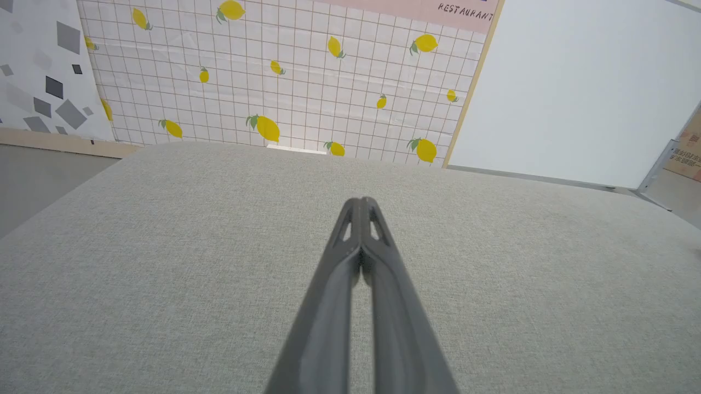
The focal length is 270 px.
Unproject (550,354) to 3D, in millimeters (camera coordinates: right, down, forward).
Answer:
(171, 143, 218)

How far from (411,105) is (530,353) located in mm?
836

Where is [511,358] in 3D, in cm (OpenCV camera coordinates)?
(13.3, 14.1, 21.2)

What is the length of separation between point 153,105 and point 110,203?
79.5 centimetres

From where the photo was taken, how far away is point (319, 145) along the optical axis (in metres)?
1.008

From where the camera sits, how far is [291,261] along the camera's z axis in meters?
0.263

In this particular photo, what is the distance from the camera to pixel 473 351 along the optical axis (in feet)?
0.699

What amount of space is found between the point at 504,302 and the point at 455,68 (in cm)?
82.3

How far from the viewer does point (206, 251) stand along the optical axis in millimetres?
261

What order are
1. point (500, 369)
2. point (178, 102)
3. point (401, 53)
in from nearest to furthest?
point (500, 369) → point (401, 53) → point (178, 102)

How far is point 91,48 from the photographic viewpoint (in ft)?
2.688

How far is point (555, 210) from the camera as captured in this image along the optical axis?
423mm

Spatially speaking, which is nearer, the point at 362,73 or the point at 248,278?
the point at 248,278

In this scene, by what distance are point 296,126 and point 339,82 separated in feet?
0.725

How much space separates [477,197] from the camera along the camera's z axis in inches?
16.60

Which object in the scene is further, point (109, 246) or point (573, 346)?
point (109, 246)

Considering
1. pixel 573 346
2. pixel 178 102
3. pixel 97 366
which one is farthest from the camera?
pixel 178 102

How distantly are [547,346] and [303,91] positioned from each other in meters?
0.890

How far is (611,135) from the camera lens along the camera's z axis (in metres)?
1.155

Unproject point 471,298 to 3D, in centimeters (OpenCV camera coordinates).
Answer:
(11.7, 10.7, 25.3)

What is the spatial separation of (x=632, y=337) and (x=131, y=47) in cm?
127.3

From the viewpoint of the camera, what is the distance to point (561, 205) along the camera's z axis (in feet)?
1.449

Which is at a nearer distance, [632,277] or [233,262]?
[233,262]
